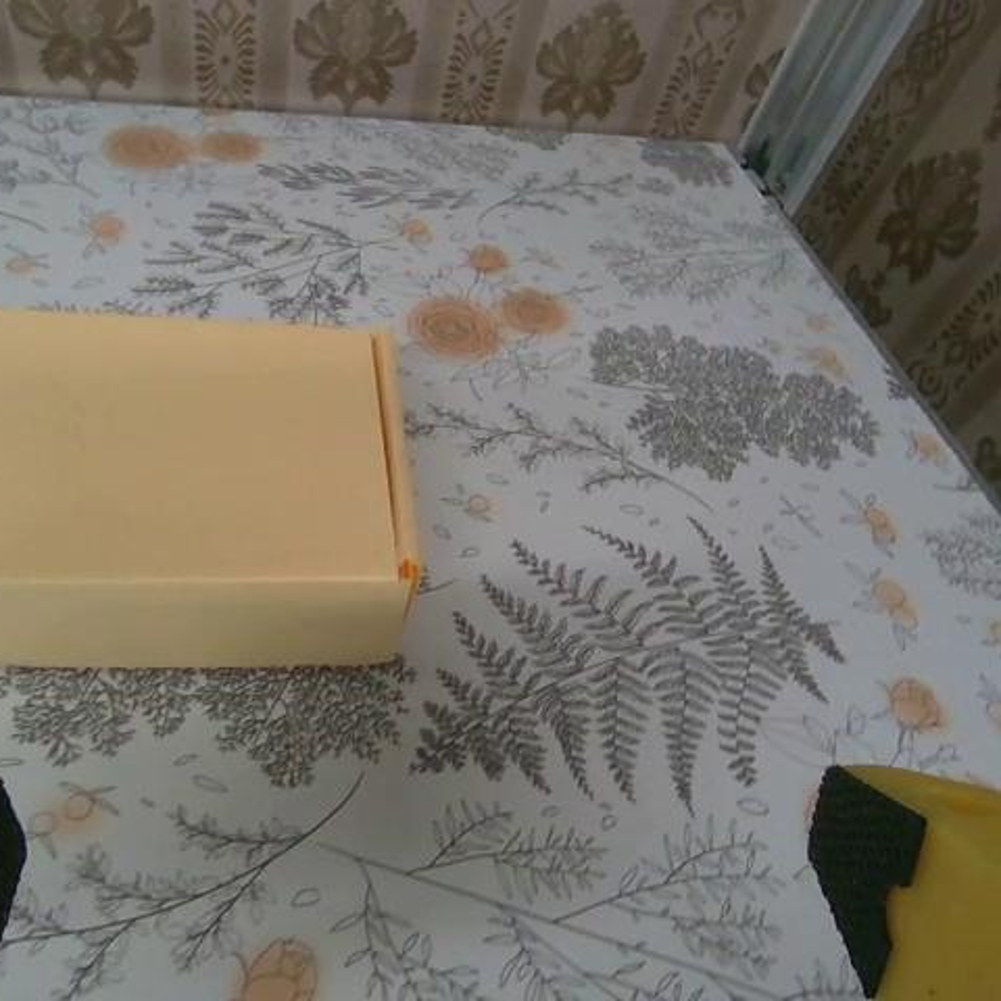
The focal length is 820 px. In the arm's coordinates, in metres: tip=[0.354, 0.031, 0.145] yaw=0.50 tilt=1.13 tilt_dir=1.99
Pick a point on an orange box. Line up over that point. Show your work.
Orange box: pixel (124, 493)
Spot straight below the gripper: (332, 993)
Gap right in the picture: about -0.065 m
Gap up in the picture: about 0.111 m
Picture right, in the arm's axes = (cos(yaw), sin(yaw)) = (cos(0.50), sin(0.50)) = (0.878, 0.479)
Picture up, in the arm's axes = (-sin(yaw), cos(yaw)) = (-0.479, 0.878)
Move = gap right * picture right + gap up * picture up = -0.065 * (0.878, 0.479) + 0.111 * (-0.479, 0.878) = (-0.110, 0.066) m
Goal = tip + move = (0.354, 0.031) + (-0.110, 0.066) = (0.244, 0.097) m
Distance to move = sqrt((-0.110)^2 + 0.066^2) = 0.128 m
Lined up before moving (within 0.02 m)? 0.128 >= 0.02, so no
